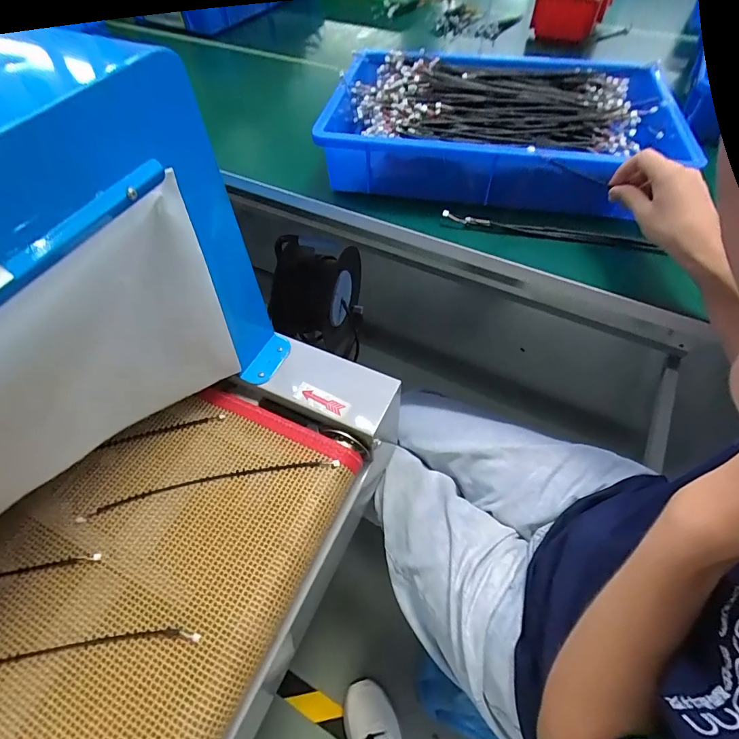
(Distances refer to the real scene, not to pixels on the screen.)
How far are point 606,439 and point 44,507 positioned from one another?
1.285m

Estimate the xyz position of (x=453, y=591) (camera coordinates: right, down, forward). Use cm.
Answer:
(9.5, 25.1, 47.3)

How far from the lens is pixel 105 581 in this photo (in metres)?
0.410

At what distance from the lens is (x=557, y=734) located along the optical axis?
256mm

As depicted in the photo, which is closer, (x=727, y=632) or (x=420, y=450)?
(x=727, y=632)

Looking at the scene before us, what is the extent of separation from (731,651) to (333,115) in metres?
0.636

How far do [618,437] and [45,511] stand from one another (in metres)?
1.301

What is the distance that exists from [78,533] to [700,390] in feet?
3.770

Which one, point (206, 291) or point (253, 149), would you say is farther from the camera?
point (253, 149)

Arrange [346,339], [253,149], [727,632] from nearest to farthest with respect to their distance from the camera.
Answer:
[727,632], [253,149], [346,339]

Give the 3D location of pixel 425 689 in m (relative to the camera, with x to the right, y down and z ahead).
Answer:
(0.108, 0.616, 0.802)

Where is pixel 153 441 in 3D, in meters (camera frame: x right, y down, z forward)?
(-0.256, 0.085, 0.494)

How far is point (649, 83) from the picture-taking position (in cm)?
60.3

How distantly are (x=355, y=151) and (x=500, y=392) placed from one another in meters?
1.000

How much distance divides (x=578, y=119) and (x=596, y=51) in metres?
0.540

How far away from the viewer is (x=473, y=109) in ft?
1.768

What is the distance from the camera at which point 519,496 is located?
541 mm

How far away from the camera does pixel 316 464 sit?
0.476m

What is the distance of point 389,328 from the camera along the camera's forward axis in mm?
1339

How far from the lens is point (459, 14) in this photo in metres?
0.950

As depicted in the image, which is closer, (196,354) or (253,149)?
(196,354)

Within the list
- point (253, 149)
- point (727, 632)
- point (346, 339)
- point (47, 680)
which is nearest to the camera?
point (727, 632)

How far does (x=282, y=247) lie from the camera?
105.1 cm
